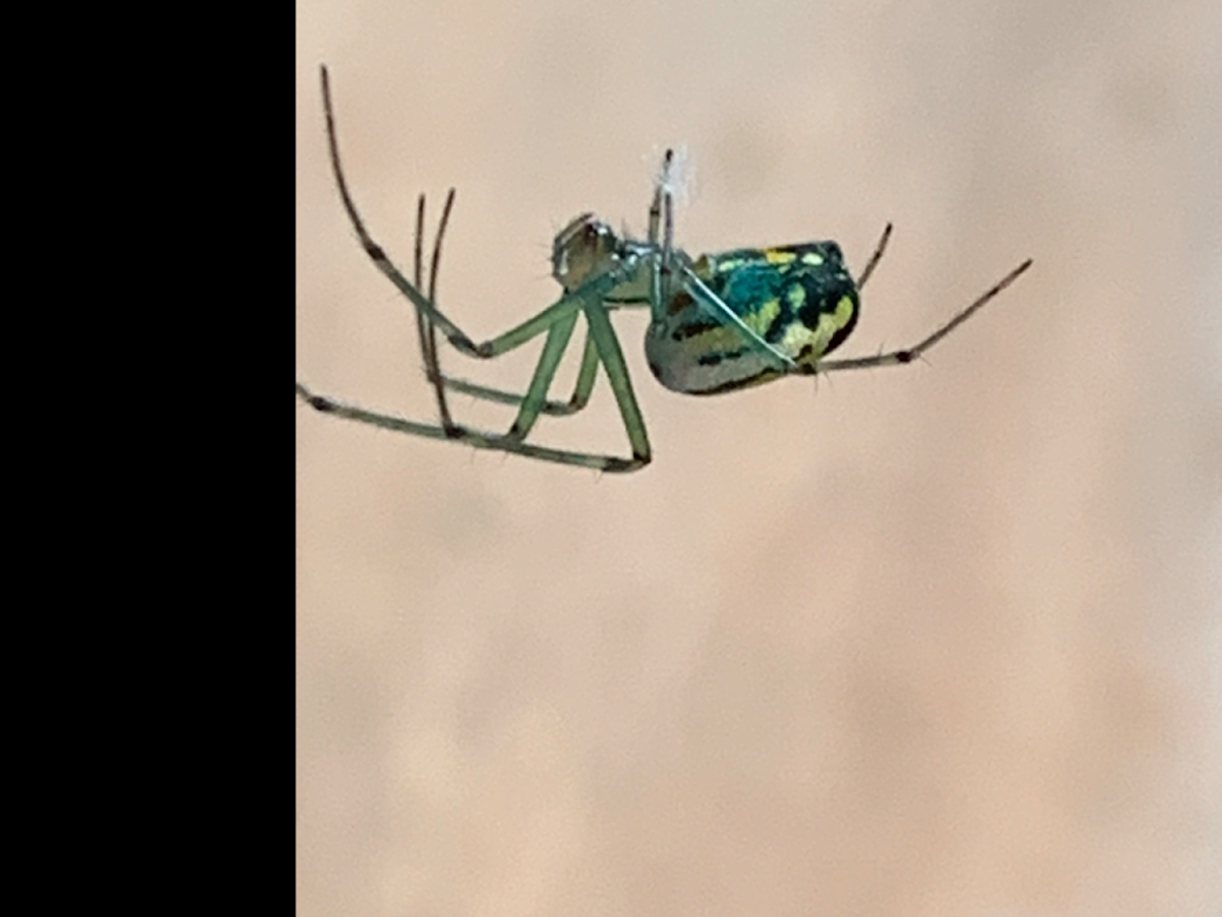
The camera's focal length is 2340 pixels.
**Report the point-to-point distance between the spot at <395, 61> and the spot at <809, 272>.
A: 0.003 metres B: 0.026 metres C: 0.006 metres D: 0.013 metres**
B

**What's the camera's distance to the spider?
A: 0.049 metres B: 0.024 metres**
A

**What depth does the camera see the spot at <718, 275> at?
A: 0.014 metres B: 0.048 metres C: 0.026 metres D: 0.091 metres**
B

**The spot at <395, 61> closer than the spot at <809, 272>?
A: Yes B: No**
B

